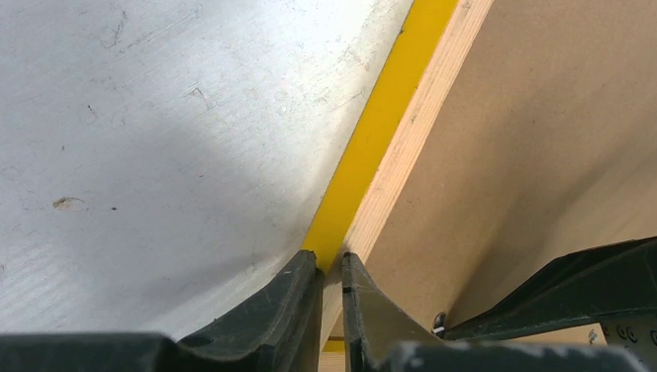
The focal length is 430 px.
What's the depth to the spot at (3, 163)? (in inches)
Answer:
4.1 inches
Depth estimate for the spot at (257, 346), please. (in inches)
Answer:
2.7 inches
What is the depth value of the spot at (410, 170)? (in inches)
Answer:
6.0 inches
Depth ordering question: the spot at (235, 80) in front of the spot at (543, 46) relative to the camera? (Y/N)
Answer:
Y
